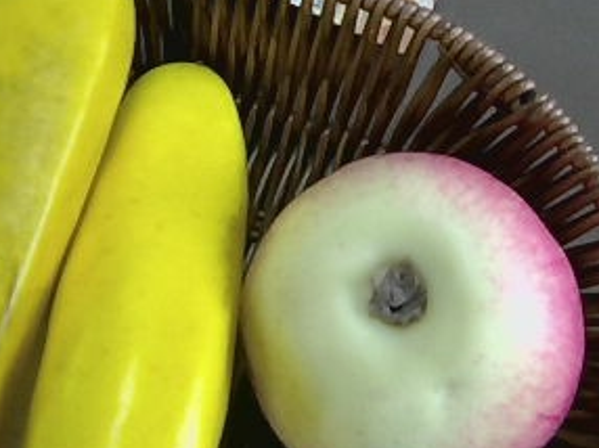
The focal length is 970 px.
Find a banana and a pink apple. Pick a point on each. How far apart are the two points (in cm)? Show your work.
Banana: at (139, 350), depth ≈ 19.1 cm
Pink apple: at (413, 317), depth ≈ 20.5 cm
Offset in the image plane ≈ 5.4 cm
Depth offset = 20.5 - 19.1 = 1.4 cm
Straight-line distance = √(offset in the image plane² + depth offset²) = √(5.4² + 1.4²) = 5.6 cm
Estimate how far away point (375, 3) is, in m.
0.258
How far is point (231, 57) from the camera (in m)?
0.280
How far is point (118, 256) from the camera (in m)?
0.201
